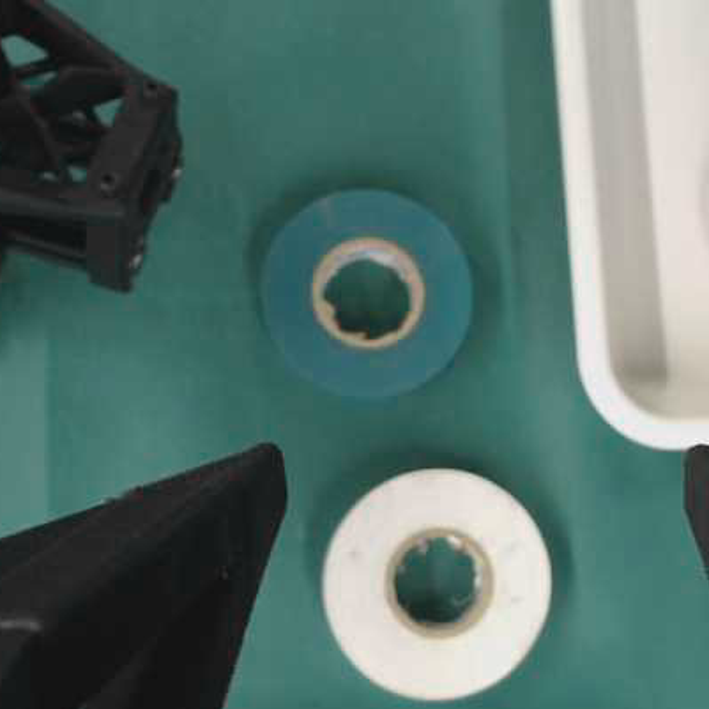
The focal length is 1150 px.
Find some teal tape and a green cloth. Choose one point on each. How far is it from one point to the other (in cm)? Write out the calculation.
Teal tape: at (324, 237), depth ≈ 38.1 cm
Green cloth: at (89, 393), depth ≈ 37.8 cm
Difference across the image ≈ 9.3 cm
Depth difference = 38.1 - 37.8 = 0.3 cm
Distance = √(difference across the image² + depth difference²) = √(9.3² + 0.3²) = 9.3 cm
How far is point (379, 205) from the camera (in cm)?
38.5
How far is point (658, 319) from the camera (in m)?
0.412
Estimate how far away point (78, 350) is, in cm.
37.8
